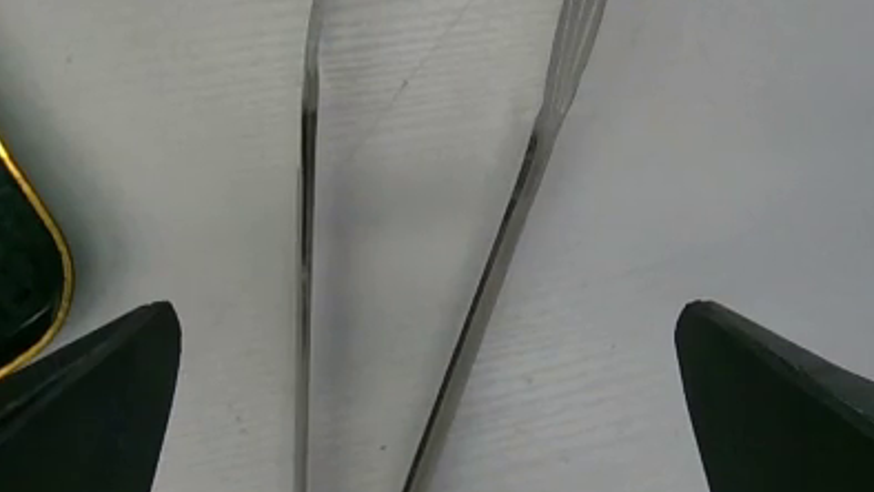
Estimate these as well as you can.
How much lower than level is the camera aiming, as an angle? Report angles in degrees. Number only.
82
